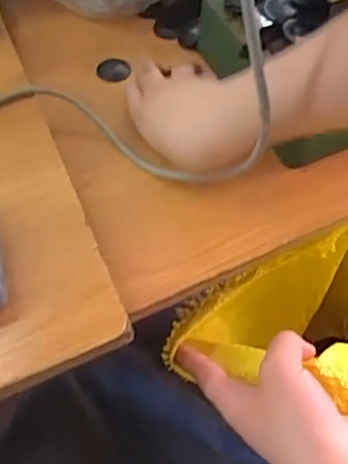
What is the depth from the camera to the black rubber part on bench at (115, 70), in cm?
49.2
